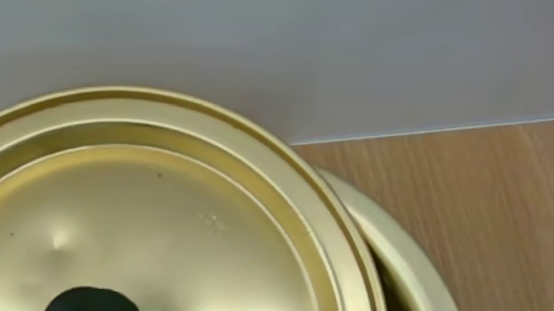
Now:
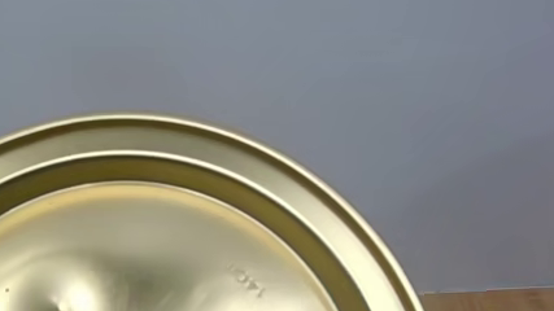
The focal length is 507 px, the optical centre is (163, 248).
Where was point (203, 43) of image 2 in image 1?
out of view
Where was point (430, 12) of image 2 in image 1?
out of view
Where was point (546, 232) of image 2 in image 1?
out of view
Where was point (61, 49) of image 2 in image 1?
out of view
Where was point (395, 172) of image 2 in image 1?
out of view
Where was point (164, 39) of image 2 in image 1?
out of view
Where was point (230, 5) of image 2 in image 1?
out of view
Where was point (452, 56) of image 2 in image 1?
out of view
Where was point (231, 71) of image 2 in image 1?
out of view
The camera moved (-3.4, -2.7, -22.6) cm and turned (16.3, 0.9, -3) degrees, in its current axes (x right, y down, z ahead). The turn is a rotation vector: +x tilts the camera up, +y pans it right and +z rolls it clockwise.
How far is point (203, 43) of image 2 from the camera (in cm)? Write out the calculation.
In image 1: out of view, so can't triangulate
Depth ≈ 24.8 cm
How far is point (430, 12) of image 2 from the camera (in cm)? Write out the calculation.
In image 1: out of view, so can't triangulate
Depth ≈ 23.1 cm
